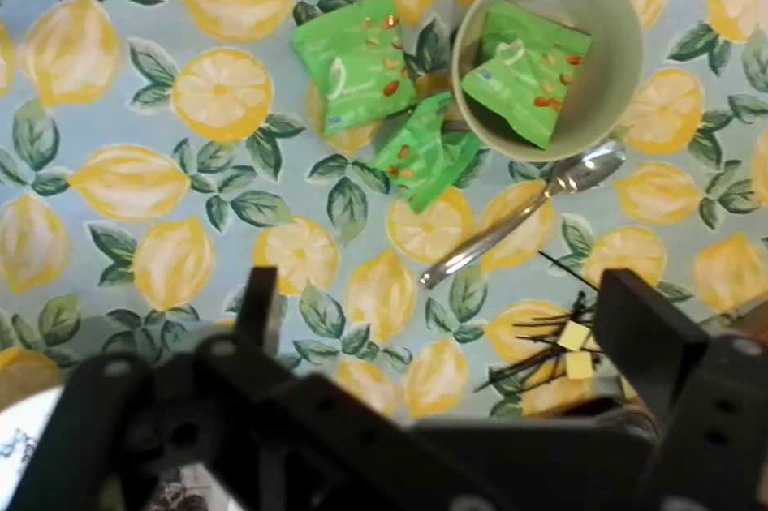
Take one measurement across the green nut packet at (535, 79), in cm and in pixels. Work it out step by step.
True size ≈ 7.3 cm
Edges: (483, 57), (566, 92)
Apparent size = √((566 - 483)² + (92 - 57)²) = 90 px
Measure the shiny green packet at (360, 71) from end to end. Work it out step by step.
True size ≈ 9.1 cm
Edges: (339, 9), (376, 119)
Apparent size = √((376 - 339)² + (119 - 9)²) = 116 px
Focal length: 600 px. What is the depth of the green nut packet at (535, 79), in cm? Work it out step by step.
Distance = focal length · true size / apparent size = 600 · 7.3 / 90 = 48.7 cm
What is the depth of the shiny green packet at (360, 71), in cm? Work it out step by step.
Distance = focal length · true size / apparent size = 600 · 9.1 / 116 = 47.1 cm
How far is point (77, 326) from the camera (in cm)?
53.5
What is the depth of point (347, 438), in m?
0.09
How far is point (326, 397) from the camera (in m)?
0.09
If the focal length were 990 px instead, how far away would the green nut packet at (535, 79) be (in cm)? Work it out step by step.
Distance = focal length · true size / apparent size = 990 · 7.3 / 90 = 80.3 cm
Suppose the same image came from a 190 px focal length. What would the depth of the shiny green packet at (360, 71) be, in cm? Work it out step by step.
Distance = focal length · true size / apparent size = 190 · 9.1 / 116 = 14.9 cm
